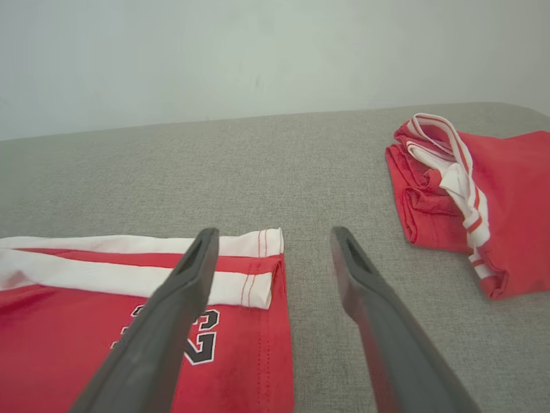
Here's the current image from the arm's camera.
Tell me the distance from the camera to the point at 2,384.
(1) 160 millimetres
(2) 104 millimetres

1

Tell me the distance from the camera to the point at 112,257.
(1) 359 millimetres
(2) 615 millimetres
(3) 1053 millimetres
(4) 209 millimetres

4

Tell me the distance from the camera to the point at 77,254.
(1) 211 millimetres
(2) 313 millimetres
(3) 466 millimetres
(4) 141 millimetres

1

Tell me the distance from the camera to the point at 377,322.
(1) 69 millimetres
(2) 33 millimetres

1

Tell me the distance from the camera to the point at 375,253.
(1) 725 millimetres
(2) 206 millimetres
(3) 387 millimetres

2

